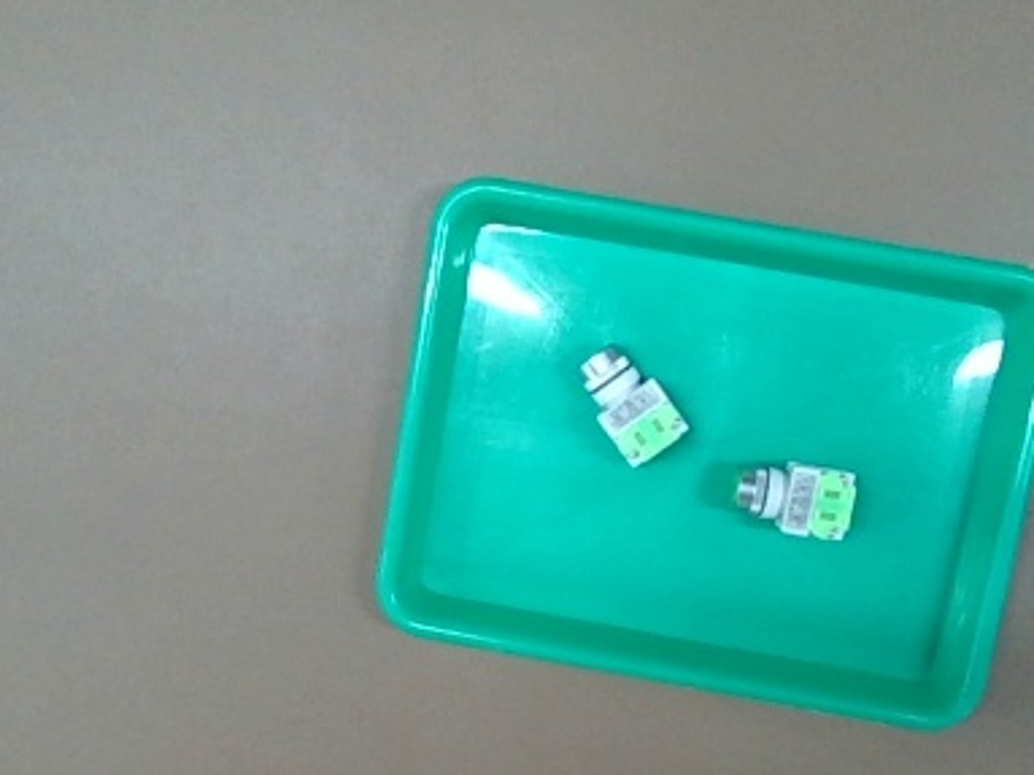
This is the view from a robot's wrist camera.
How wide does the green tray measure?
1. 34 centimeters
2. 23 centimeters
1

